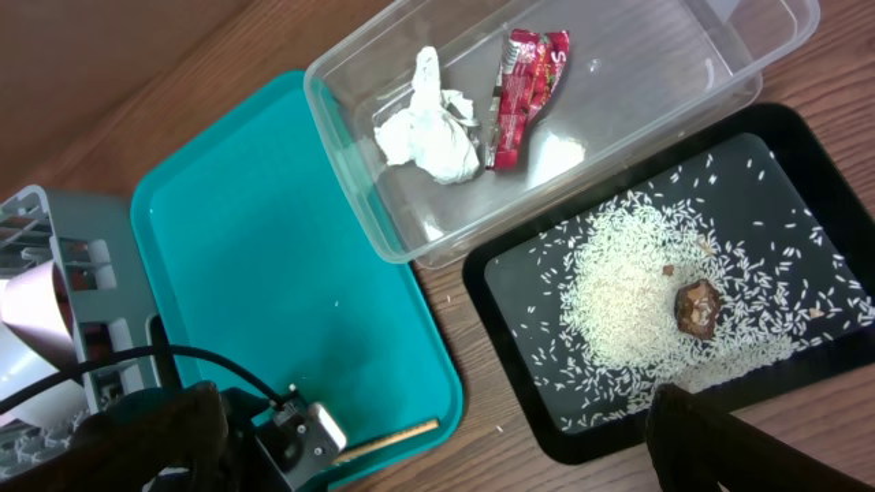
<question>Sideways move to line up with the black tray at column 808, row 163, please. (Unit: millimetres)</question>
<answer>My estimate is 272 millimetres to the right.</answer>
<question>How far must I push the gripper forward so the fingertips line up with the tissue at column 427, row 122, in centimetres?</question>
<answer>Something like 32.9 centimetres.</answer>
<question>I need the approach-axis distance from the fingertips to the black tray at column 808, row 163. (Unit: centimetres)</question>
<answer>The black tray at column 808, row 163 is 24.7 centimetres ahead.</answer>
